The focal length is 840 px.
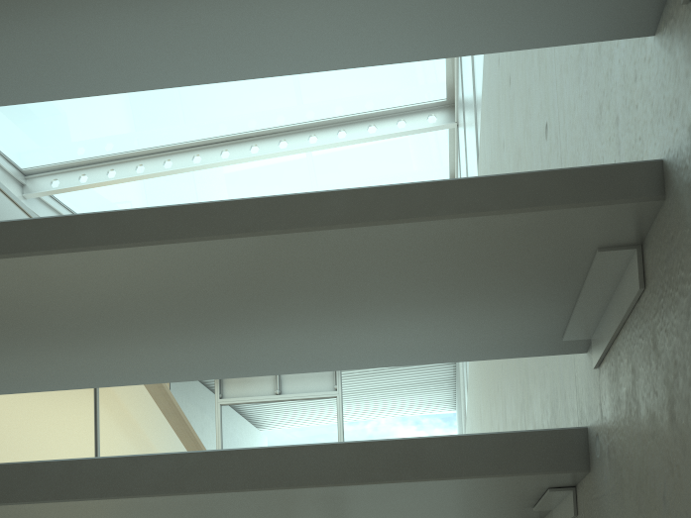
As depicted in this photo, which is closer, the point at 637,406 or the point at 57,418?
the point at 637,406

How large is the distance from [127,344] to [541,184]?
1.95 feet

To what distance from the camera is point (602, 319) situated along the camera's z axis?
43.8 inches

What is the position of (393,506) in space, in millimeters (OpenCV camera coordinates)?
(89, 452, 1545)

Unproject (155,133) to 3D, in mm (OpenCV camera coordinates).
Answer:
(-1860, -1148, 9133)

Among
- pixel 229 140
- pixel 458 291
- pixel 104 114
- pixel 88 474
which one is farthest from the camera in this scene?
pixel 229 140

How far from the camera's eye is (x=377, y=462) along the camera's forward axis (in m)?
1.28

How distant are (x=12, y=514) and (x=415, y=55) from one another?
1052 mm

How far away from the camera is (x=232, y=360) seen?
1.24m

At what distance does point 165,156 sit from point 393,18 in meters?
8.81

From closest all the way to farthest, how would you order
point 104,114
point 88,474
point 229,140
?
point 88,474
point 104,114
point 229,140

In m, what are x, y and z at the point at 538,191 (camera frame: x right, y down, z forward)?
(0.18, -0.06, 0.85)

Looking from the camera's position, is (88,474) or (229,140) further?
(229,140)

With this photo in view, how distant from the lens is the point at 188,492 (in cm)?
130

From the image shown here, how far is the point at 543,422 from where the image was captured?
1.84m

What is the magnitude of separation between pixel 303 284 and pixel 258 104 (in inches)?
317

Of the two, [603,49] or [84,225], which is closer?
[84,225]

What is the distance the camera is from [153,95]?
8.57 meters

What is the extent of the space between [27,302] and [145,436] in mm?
2799

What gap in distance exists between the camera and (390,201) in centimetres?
86

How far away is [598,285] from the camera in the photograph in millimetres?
1012

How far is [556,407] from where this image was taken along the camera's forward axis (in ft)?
5.31

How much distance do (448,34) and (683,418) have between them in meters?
0.41
